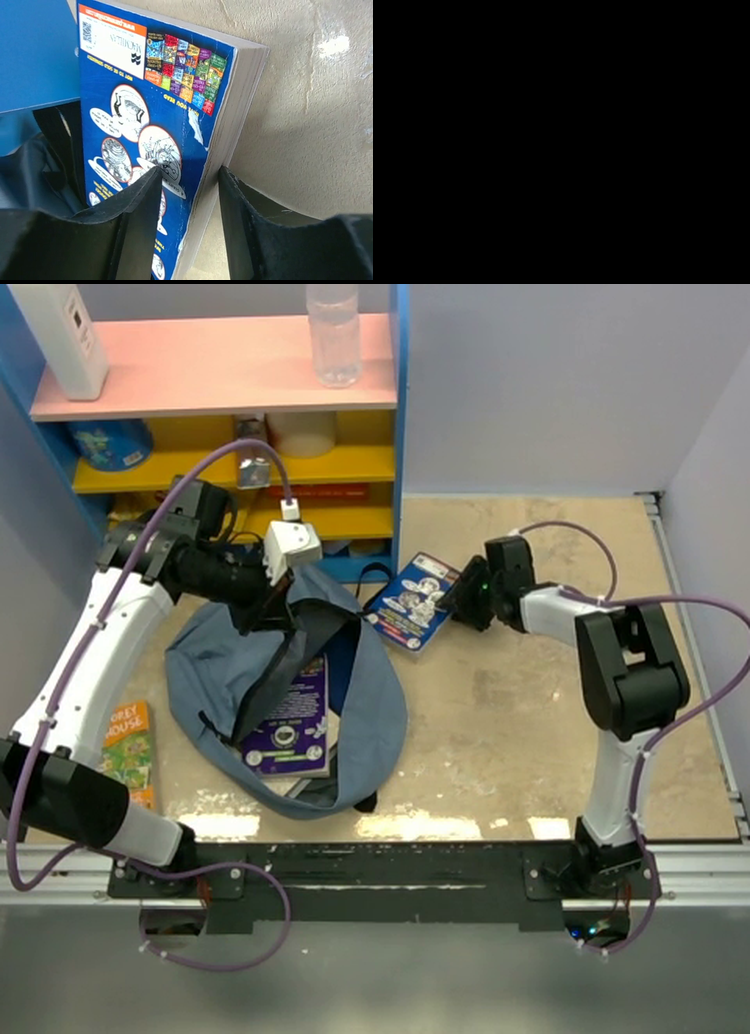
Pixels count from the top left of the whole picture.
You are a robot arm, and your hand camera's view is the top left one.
Question: Verify: TCP axis passes within 0.018 m of the blue book at (152, 116).
Answer: No

Question: Ignoring left-right and up-down, how far ahead of the fingers along the tool axis is the blue book at (152, 116) (m)? Digits only.
Answer: 0.016

